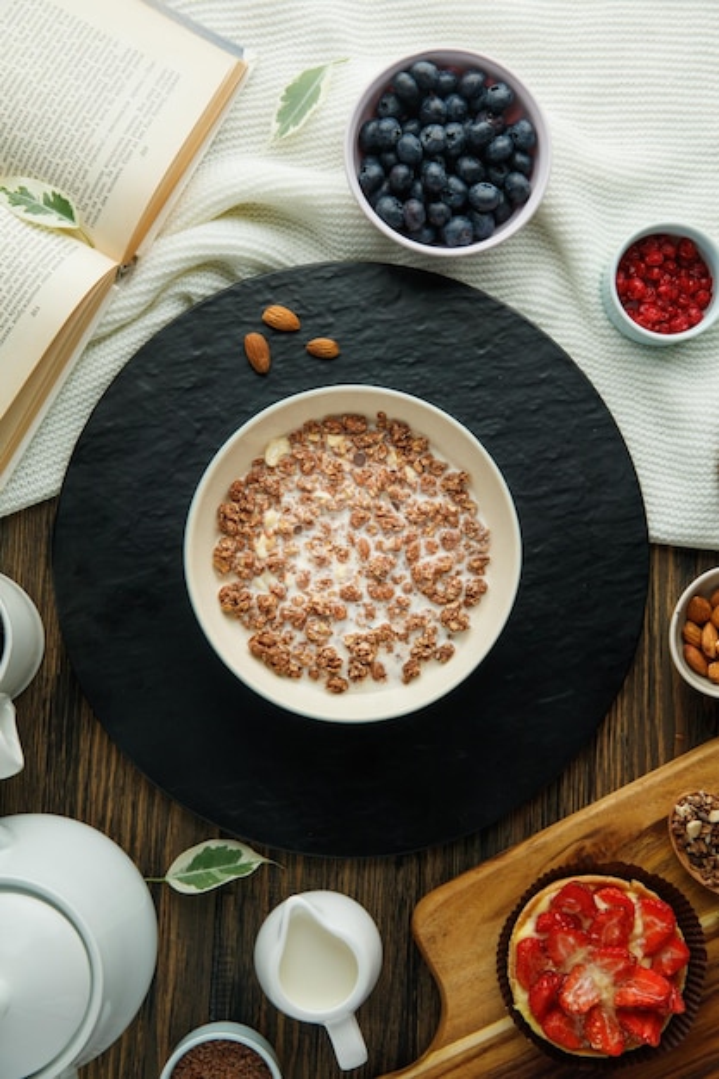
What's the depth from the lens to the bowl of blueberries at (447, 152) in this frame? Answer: 36.5 inches
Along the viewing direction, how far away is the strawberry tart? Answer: 34.4 inches
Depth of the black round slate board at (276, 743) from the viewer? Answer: 36.7 inches
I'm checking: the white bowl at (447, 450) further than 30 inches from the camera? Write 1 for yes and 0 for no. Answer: 1
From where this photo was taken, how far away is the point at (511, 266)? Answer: 37.6 inches
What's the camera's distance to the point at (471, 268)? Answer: 37.4 inches
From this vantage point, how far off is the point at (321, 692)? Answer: 36.2 inches
